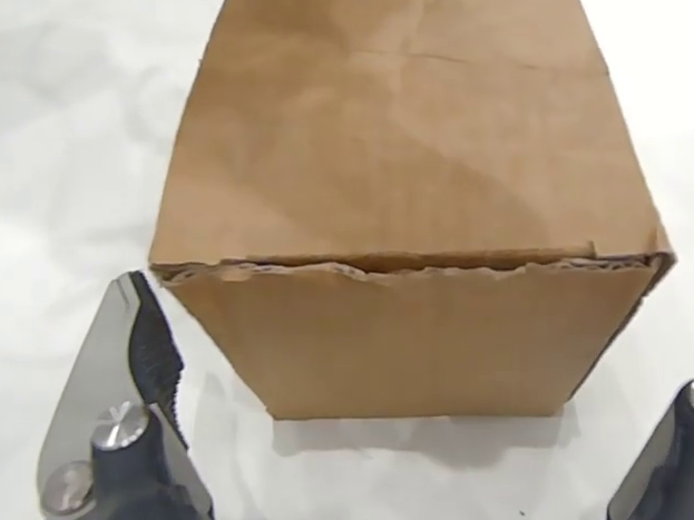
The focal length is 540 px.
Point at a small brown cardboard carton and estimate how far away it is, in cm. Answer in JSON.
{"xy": [407, 214], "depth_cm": 8.4}
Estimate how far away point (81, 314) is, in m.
0.17
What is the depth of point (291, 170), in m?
0.09
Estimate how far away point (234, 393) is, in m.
0.15
